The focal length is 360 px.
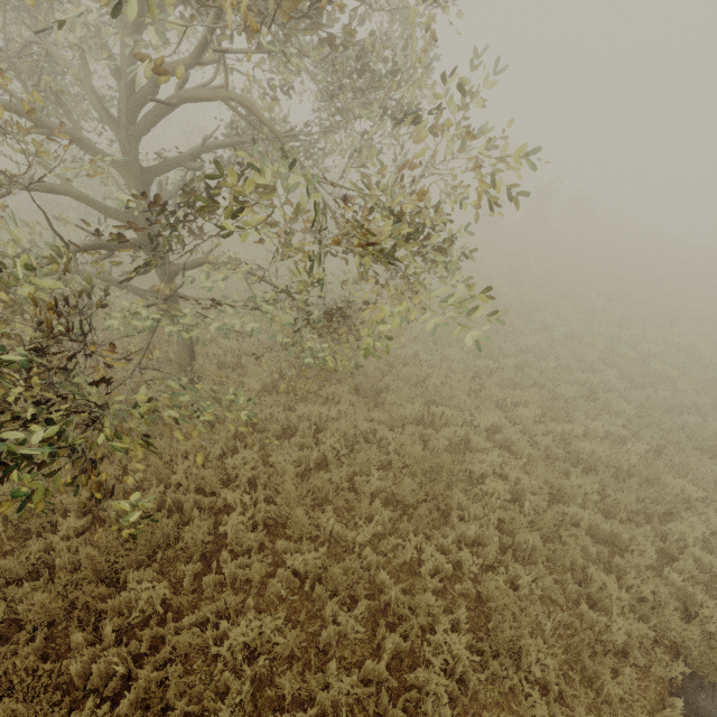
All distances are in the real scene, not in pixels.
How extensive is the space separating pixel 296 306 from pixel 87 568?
4.90 metres

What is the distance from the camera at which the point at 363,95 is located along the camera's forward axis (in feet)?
19.7

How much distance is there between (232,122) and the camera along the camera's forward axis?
7.42 meters

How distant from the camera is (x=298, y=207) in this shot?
3.53 meters

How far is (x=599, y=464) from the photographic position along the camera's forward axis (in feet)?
25.7

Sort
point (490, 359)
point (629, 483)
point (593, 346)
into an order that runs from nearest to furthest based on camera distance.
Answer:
point (629, 483) < point (490, 359) < point (593, 346)

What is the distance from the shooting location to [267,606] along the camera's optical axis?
4961 millimetres

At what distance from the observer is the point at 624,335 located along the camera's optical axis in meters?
13.7

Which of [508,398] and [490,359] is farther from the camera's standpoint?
[490,359]

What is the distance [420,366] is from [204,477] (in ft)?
19.5

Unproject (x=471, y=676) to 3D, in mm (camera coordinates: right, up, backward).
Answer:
(1390, -3921, -4426)

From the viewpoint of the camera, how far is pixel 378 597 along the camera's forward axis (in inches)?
206

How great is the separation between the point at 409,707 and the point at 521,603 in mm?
1917

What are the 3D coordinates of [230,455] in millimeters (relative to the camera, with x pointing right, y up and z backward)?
(-2473, -1868, -6910)

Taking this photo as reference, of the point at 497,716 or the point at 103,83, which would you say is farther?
the point at 103,83

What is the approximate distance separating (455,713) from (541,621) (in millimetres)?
2042

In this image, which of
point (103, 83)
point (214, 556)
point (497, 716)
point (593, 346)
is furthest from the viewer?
point (103, 83)

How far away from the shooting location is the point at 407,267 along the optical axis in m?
4.72

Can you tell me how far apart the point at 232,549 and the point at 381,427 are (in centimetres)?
359

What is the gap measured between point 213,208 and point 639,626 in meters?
7.37

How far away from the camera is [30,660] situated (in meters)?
3.95

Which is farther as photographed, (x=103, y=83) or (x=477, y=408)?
(x=103, y=83)
